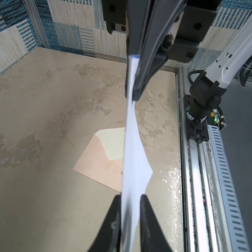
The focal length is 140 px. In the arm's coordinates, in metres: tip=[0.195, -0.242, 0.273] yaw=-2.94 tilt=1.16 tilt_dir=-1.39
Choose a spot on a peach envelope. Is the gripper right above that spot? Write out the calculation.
Peach envelope: pixel (98, 161)
Spot straight below the gripper: (129, 203)
Offset right in the image ~ -0.074 m
Offset up in the image ~ 0.150 m
Image right, in the arm's axes = (cos(yaw), sin(yaw)) = (cos(-2.94), sin(-2.94)) = (-0.980, -0.200)
Image up, in the arm's axes = (-sin(yaw), cos(yaw)) = (0.200, -0.980)
Move = offset right * image right + offset up * image up = -0.074 * (-0.980, -0.200) + 0.150 * (0.200, -0.980) = (0.103, -0.132) m
Target = tip + move = (0.195, -0.242) + (0.103, -0.132) = (0.298, -0.374) m
Length of the move = sqrt(0.103**2 + (-0.132)**2) = 0.167 m
Lined up (within 0.02 m)? 0.167 >= 0.02, so no
